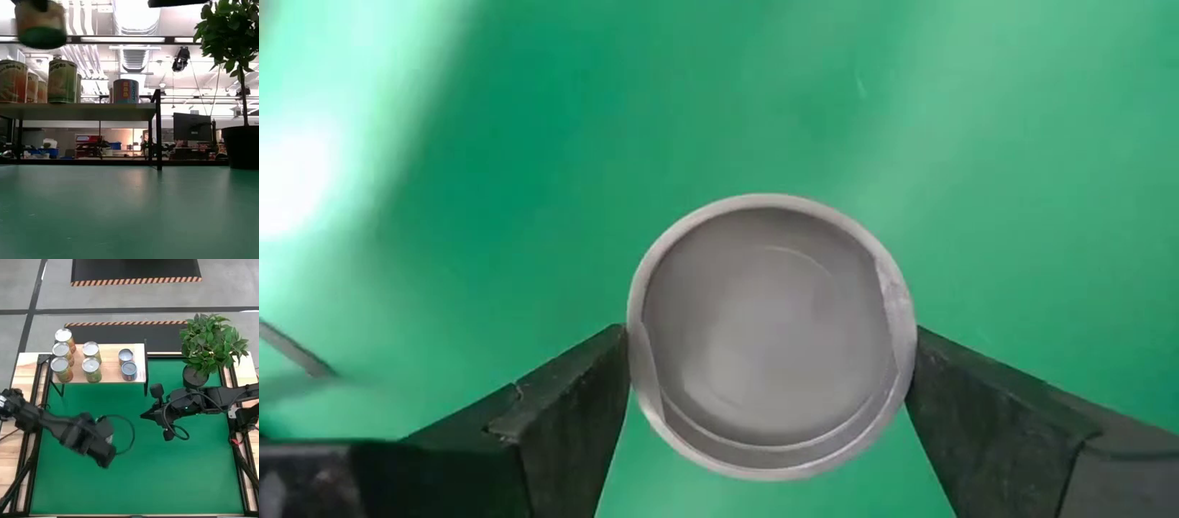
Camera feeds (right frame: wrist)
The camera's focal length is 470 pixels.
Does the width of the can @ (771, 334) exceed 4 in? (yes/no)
No
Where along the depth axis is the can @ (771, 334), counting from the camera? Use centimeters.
10.5 cm
